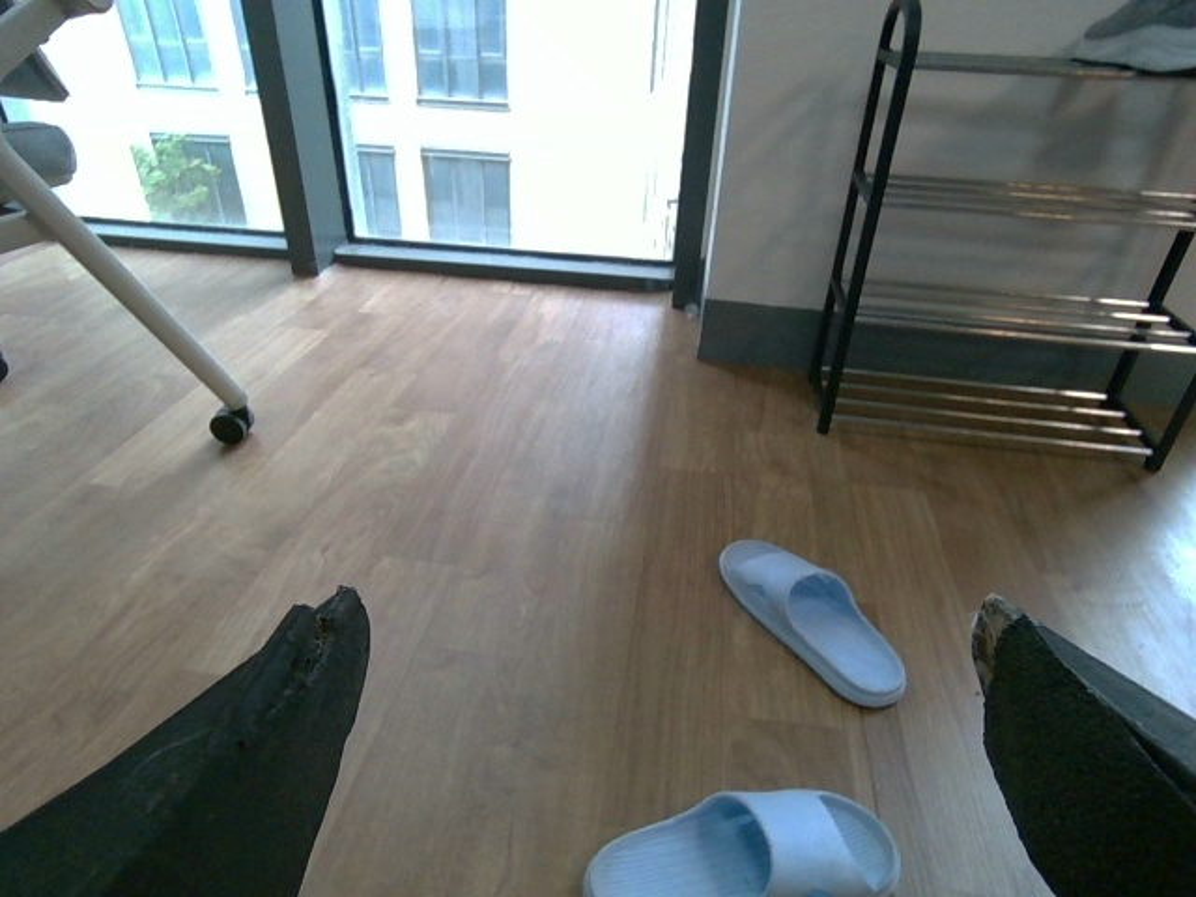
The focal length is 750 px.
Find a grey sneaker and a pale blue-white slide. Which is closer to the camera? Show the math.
Grey sneaker: at (1148, 36), depth ≈ 88.5 cm
Pale blue-white slide: at (795, 598), depth ≈ 77.9 cm
Compare the depths: 77.9 < 88.5
Closer to the camera: pale blue-white slide
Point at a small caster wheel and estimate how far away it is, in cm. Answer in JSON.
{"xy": [230, 425], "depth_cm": 107.4}
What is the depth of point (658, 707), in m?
0.703
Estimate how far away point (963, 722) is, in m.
0.691
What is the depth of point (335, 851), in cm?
58.4
